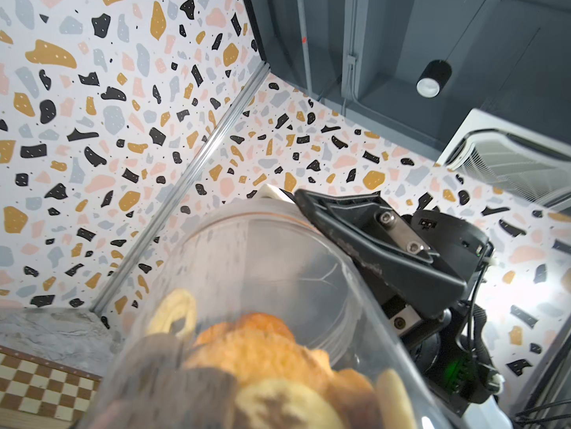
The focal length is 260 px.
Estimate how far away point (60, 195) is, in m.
0.592
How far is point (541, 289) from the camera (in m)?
0.608
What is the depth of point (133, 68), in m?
0.583
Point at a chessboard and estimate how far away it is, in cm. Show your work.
Location: (9, 388)
Endpoints: (6, 426), (21, 352)
Size in pixels = sqrt((21 - 6)^2 + (426 - 352)^2) = 76 px
Actual size: about 12.4 cm
Distance from the camera = focal length * actual size / size in pixels = 260 * 12.4 / 76 = 42.4 cm
